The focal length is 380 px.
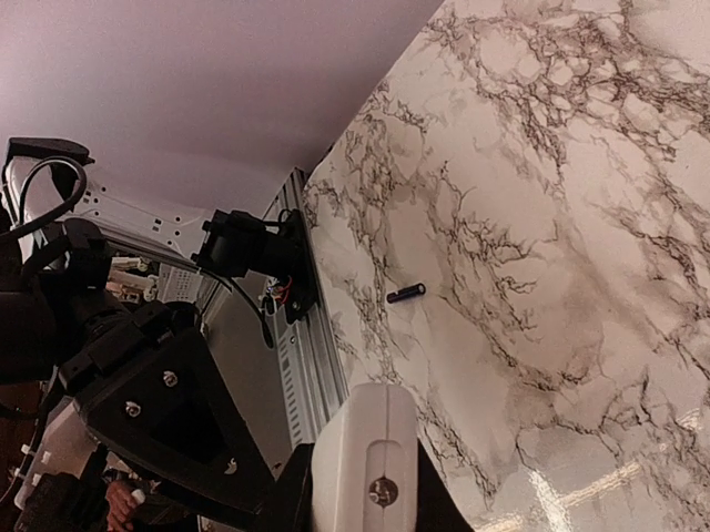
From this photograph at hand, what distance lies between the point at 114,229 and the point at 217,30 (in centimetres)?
33.7

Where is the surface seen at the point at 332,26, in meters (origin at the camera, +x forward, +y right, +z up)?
(0.525, -0.022, 0.375)

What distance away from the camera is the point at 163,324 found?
16.2 centimetres

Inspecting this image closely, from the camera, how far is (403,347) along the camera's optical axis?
13.55 inches

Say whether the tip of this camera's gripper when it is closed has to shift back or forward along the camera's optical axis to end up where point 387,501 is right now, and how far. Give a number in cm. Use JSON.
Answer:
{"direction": "back", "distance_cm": 3.6}

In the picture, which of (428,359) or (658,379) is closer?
(658,379)

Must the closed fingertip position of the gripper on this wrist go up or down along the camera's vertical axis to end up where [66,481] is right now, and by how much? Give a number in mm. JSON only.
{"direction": "down", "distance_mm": 52}

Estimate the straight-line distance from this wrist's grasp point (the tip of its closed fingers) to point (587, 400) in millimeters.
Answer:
181

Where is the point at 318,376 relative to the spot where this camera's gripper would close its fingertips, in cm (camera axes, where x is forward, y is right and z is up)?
(34.6, -3.5, -8.3)

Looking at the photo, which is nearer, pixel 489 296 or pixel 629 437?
pixel 629 437

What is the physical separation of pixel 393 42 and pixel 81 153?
498mm

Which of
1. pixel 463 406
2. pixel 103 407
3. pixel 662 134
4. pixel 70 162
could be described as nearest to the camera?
pixel 103 407

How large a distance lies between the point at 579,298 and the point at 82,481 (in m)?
0.306

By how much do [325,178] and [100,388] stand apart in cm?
49.4

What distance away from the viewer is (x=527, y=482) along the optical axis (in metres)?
0.205

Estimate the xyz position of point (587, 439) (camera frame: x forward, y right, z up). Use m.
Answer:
(0.184, 0.147, -0.108)

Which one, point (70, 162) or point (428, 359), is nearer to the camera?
point (428, 359)

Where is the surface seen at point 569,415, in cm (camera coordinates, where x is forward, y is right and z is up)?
(20.0, 14.1, -9.6)

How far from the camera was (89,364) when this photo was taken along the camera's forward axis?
13.4cm

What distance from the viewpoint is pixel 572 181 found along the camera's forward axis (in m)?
0.246

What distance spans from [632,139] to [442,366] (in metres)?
0.231

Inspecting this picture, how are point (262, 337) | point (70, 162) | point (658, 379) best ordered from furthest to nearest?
point (262, 337) → point (70, 162) → point (658, 379)

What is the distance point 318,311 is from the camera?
0.481m

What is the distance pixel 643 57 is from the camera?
8.04 inches

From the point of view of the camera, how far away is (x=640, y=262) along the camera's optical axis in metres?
0.189

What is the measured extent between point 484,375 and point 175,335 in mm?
213

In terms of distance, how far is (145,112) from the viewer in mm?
559
